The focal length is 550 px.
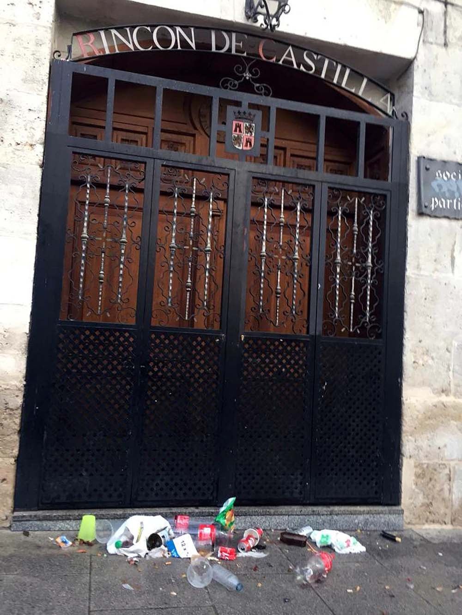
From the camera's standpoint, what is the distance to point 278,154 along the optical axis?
208 inches

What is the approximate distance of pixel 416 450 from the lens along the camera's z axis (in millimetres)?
4641

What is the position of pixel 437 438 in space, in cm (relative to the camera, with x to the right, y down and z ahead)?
(176, 112, 469)

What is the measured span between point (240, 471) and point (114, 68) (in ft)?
11.7

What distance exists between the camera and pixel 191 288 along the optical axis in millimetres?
4398

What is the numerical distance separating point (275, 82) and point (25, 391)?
3.55 meters

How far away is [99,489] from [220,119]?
338 centimetres

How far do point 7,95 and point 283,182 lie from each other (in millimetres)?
2219

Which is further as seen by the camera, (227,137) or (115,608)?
(227,137)

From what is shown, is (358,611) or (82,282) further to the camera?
(82,282)

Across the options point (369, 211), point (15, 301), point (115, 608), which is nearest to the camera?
point (115, 608)

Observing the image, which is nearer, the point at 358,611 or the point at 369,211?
the point at 358,611

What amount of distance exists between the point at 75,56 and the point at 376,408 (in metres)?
3.83

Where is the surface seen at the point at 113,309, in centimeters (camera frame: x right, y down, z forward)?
(-97, 2, 457)

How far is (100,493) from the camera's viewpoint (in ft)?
13.2

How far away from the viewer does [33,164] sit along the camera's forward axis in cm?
401

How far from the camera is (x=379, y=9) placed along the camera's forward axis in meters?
4.72

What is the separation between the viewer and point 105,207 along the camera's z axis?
4246mm

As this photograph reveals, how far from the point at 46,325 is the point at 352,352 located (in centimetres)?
244

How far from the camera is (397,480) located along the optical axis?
15.1 ft

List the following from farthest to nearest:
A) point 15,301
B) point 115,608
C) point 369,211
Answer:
1. point 369,211
2. point 15,301
3. point 115,608

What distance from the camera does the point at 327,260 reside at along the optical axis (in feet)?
15.6

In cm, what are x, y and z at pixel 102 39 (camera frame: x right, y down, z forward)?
(-101, -212, 434)
